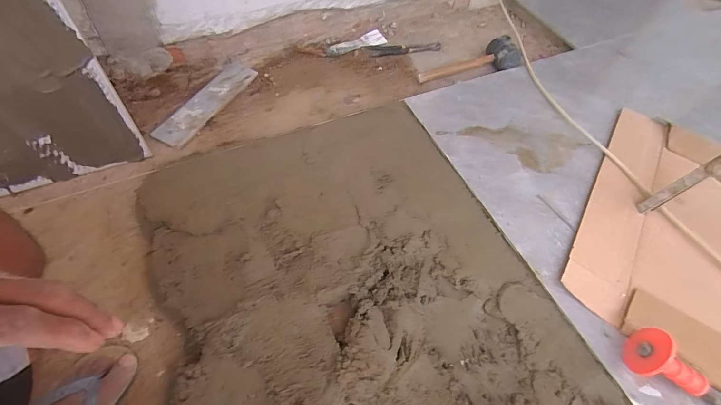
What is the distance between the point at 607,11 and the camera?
3.773 feet

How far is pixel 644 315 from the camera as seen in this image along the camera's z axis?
1.956 feet

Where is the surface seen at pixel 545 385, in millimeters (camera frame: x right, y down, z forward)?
(292, 289, 546)

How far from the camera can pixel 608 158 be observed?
0.789 m

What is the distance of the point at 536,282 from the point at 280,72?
801mm

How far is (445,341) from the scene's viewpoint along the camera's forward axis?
0.580m

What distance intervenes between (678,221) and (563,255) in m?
0.304

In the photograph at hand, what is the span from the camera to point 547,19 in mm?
1090

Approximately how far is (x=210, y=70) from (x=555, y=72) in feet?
3.133

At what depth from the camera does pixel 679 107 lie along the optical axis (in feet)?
3.020

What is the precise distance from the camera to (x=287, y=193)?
704 mm

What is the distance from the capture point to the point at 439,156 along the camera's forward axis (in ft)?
2.553

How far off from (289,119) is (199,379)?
1.957ft

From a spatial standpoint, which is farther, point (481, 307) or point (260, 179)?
point (260, 179)

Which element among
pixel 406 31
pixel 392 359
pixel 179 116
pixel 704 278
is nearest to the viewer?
pixel 392 359

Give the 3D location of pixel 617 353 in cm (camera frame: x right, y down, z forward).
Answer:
(42.1, 24.8, 56.8)

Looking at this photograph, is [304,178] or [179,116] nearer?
[304,178]

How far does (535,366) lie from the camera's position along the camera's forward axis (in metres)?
0.562

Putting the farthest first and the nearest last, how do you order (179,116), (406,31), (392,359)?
1. (406,31)
2. (179,116)
3. (392,359)

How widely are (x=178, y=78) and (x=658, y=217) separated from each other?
1194 mm

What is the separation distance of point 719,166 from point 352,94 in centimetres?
76.0

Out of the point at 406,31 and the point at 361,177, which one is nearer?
the point at 361,177

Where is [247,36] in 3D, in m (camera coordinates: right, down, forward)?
(-0.305, -0.449, 0.936)
